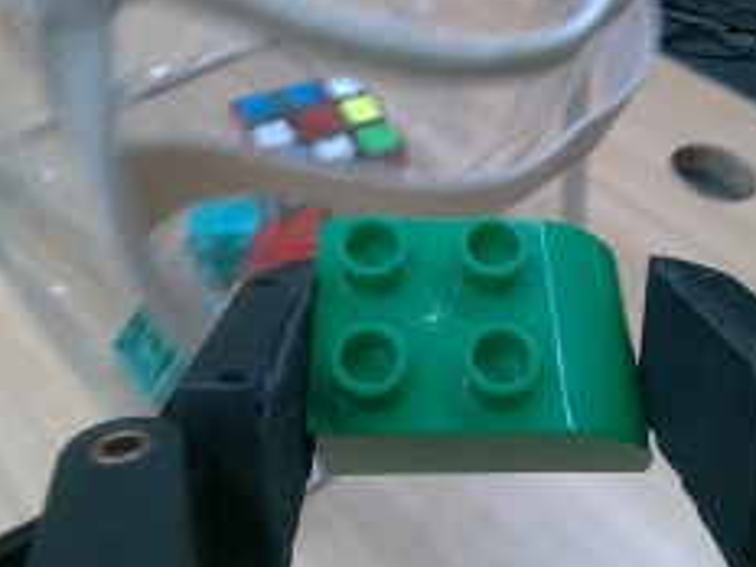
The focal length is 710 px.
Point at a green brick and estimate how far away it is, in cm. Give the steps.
Pixel: (474, 356)
Endpoints: (478, 221), (480, 469)
Span in pixels = √((480 − 478)² + (469 − 221)²) = 248 px
Physical span ≈ 3.2 cm
Distance from the camera = focal length × physical span ÷ span in pixels = 710 × 3.2 ÷ 248 = 9.2 cm
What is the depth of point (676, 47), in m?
1.81
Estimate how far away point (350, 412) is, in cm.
8.6
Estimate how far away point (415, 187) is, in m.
0.14
